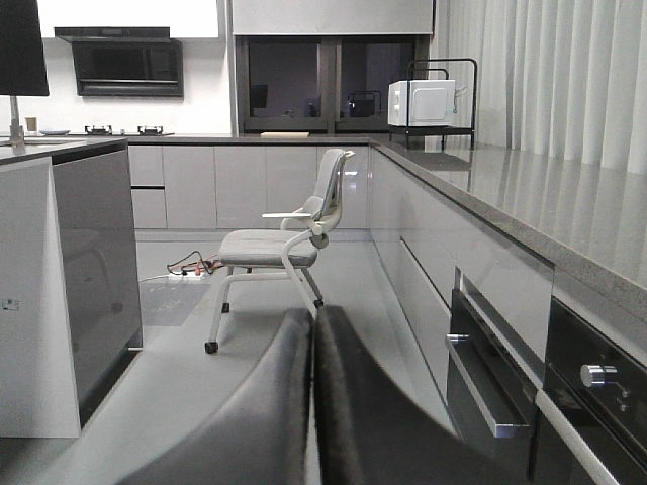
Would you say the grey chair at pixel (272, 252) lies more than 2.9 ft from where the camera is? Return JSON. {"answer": true}
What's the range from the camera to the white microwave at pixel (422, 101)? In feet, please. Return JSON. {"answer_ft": 8.9}
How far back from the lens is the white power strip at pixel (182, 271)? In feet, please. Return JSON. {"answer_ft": 10.7}
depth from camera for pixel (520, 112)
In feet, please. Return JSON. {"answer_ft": 8.5}
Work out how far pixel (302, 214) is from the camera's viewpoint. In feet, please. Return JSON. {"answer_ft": 6.7}
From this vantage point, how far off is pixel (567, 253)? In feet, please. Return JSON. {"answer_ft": 2.6}
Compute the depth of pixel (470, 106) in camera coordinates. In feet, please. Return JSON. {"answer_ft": 10.7}
